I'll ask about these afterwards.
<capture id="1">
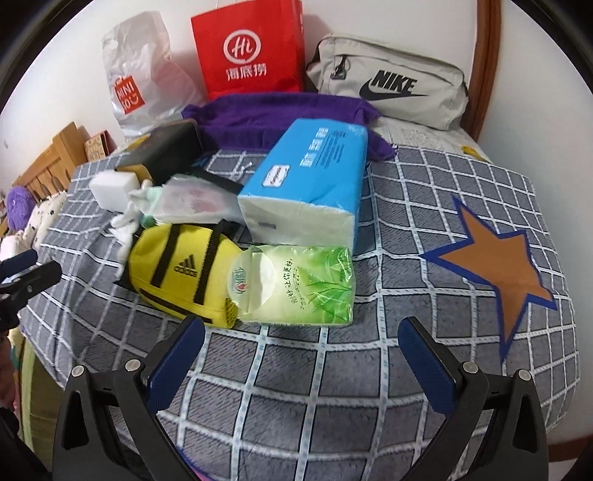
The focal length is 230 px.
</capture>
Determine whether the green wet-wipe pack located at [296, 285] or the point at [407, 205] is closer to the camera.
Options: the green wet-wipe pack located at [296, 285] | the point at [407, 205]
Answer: the green wet-wipe pack located at [296, 285]
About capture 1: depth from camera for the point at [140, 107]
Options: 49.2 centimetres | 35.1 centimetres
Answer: 35.1 centimetres
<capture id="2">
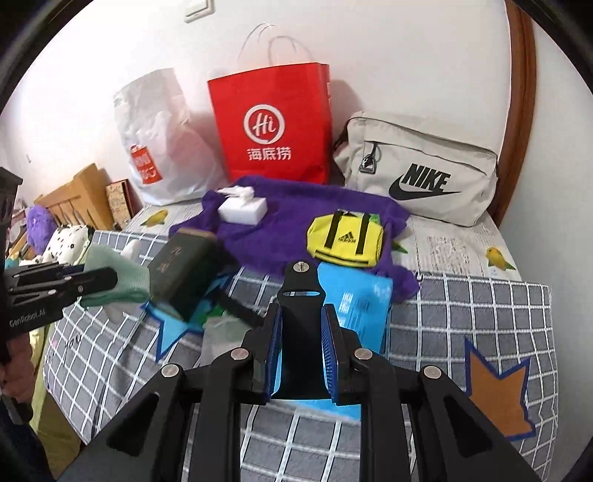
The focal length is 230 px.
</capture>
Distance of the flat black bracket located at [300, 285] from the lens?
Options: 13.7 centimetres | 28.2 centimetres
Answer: 13.7 centimetres
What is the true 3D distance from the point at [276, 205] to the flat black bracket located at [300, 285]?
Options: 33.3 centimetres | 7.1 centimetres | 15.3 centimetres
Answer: 33.3 centimetres
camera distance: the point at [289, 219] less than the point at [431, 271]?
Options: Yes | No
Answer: No
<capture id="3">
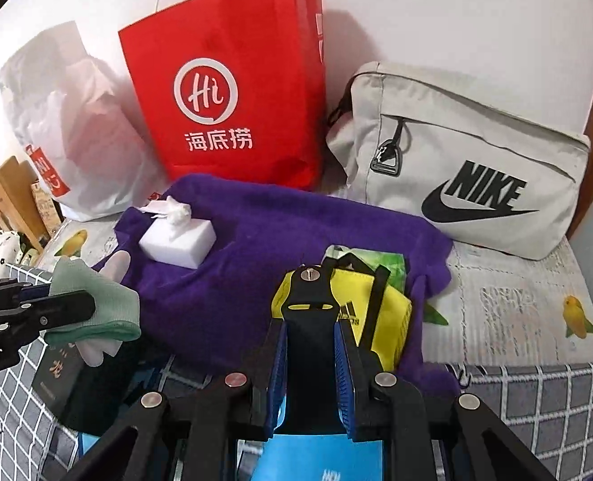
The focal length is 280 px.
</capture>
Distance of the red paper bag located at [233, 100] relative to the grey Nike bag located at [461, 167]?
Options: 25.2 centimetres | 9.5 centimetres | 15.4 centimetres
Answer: 25.2 centimetres
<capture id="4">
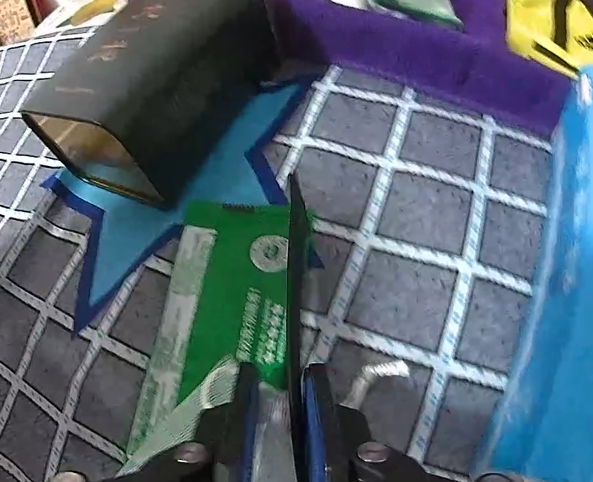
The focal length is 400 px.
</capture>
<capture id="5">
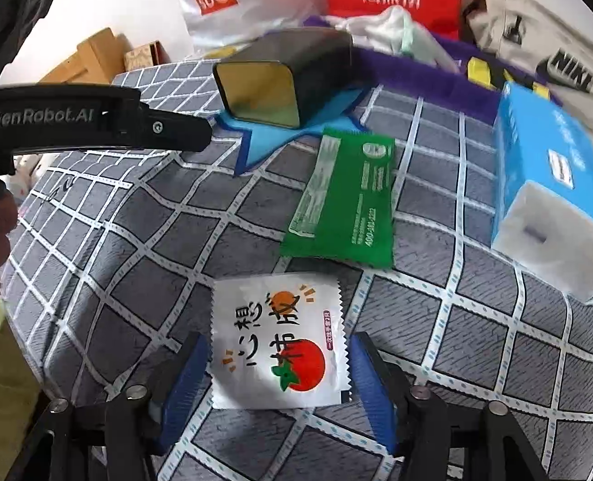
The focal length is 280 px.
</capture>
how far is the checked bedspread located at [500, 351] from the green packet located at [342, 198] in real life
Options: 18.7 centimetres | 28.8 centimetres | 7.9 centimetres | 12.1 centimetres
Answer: 12.1 centimetres
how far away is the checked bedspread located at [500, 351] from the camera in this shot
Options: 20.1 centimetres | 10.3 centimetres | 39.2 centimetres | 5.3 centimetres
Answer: 10.3 centimetres
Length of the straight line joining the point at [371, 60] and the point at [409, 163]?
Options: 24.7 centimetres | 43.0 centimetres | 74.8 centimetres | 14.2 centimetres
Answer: 14.2 centimetres
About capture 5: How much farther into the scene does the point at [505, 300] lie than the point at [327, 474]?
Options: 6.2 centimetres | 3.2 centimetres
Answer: 3.2 centimetres
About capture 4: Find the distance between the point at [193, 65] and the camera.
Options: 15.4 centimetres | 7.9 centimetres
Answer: 15.4 centimetres
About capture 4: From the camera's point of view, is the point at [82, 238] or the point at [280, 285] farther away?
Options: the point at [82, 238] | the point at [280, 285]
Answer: the point at [82, 238]
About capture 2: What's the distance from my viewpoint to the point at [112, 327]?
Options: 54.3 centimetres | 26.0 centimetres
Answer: 26.0 centimetres
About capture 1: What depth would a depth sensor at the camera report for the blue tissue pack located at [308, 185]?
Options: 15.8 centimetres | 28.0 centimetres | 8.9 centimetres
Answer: 15.8 centimetres
